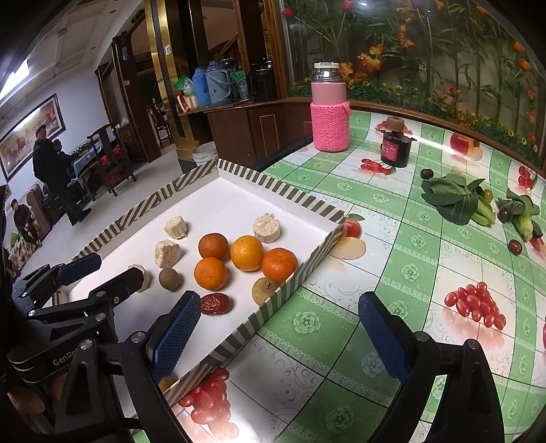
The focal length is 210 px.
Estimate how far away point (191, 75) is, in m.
1.34
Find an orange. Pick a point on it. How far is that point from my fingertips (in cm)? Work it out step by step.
Where the fingertips would meet: at (280, 292), depth ≈ 12.9 cm
Orange: at (247, 249), depth ≈ 18.6 cm
Forward = object depth - fingertip depth = 18.6 - 12.9 = 5.7 cm
Right of the fingertips ≈ -2.9 cm
Down from the fingertips ≈ -2.3 cm
Distance = √(forward² + right² + down²) = √(5.7² + (-2.9)² + (-2.3)²) = 6.8 cm
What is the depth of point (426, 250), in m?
0.20
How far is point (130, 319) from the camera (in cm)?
16.6
